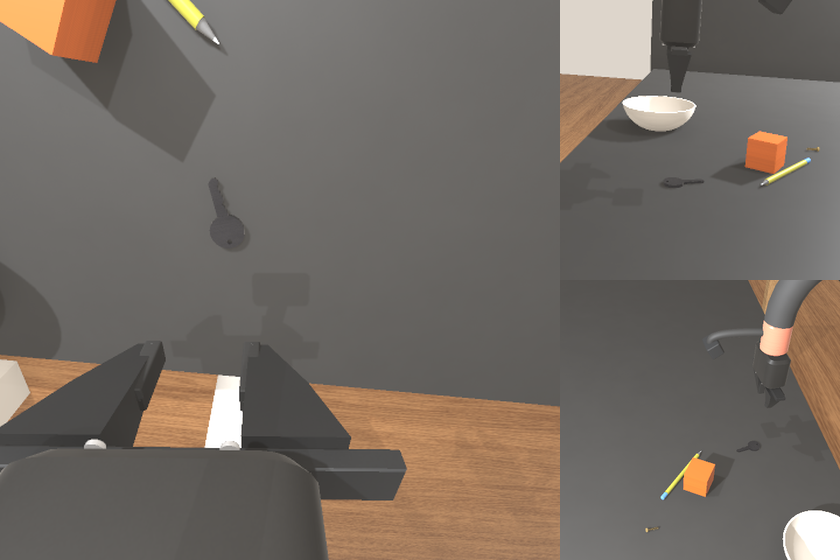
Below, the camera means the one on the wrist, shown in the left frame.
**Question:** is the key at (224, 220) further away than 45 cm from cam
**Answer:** no

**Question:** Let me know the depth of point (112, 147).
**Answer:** about 20 cm

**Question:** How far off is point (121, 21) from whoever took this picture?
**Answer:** about 17 cm

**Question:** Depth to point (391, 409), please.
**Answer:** about 143 cm

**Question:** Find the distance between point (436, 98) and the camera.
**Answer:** about 19 cm

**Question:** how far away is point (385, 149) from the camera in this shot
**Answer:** about 21 cm

